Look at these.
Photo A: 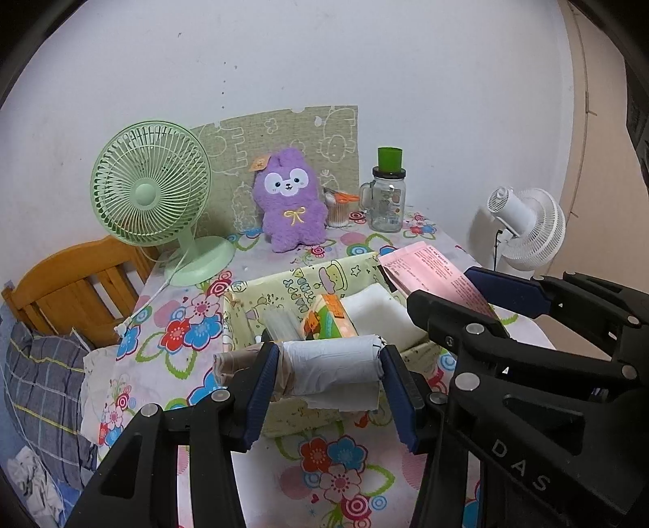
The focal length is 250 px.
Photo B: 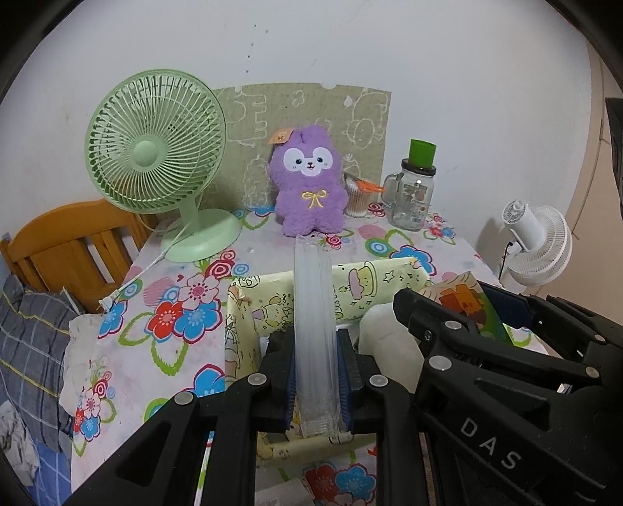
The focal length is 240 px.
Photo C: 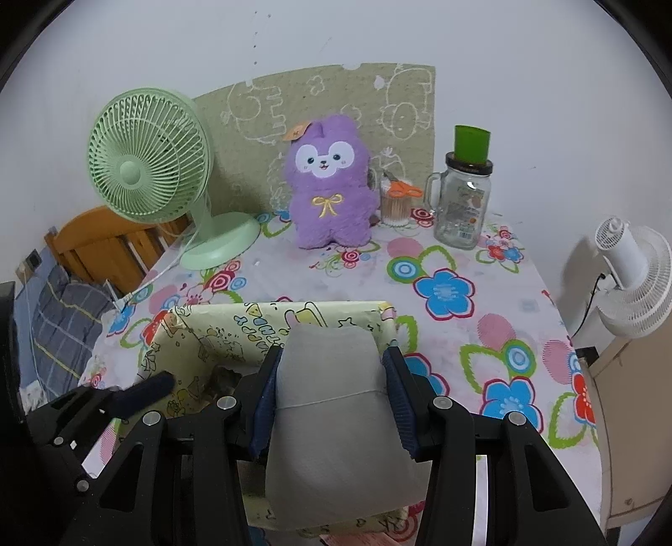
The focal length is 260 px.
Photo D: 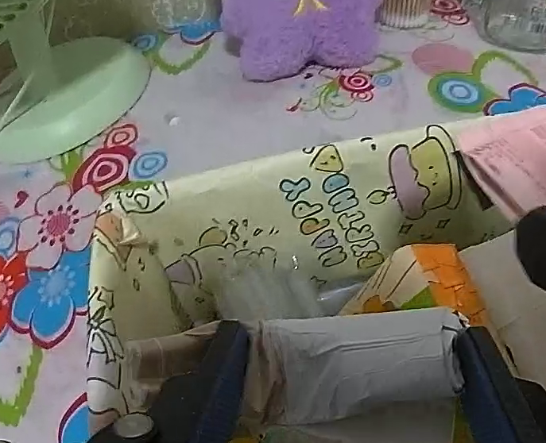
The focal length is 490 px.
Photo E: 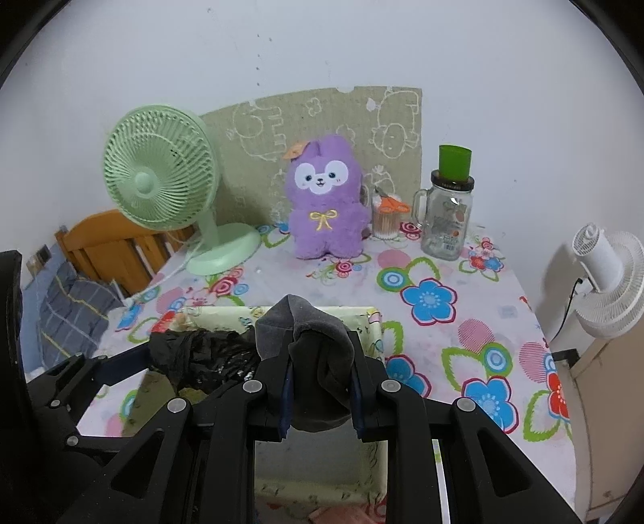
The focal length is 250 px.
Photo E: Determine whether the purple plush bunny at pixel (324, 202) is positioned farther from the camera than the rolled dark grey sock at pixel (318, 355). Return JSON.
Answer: {"value": true}
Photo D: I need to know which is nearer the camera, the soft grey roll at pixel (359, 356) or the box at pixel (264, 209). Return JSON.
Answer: {"value": "soft grey roll"}
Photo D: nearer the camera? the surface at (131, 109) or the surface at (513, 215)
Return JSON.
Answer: {"value": "surface at (513, 215)"}
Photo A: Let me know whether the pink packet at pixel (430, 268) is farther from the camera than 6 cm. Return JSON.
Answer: {"value": true}
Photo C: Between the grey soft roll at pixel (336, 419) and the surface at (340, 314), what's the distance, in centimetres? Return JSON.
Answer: {"value_cm": 10.8}
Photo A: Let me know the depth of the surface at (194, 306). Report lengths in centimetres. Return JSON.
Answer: {"value_cm": 39.9}
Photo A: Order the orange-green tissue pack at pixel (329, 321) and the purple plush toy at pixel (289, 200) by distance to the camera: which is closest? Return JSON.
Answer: {"value": "orange-green tissue pack"}
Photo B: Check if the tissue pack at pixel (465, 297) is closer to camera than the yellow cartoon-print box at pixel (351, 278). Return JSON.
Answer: {"value": true}
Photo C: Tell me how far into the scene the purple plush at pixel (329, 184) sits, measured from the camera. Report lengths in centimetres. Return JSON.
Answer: {"value_cm": 35.6}
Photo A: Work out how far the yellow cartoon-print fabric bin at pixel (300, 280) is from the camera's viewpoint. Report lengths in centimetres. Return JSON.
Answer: {"value_cm": 29.7}
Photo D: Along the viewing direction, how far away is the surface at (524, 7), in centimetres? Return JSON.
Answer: {"value_cm": 35.7}
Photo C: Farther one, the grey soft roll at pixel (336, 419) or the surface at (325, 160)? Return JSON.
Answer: {"value": "surface at (325, 160)"}
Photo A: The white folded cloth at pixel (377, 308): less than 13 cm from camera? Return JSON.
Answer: {"value": false}
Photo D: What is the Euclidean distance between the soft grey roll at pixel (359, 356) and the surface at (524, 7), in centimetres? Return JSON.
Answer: {"value_cm": 38.2}
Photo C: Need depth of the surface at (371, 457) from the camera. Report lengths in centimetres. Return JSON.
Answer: {"value_cm": 8.0}
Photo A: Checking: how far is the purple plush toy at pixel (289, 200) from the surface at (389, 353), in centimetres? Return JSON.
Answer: {"value_cm": 43.1}
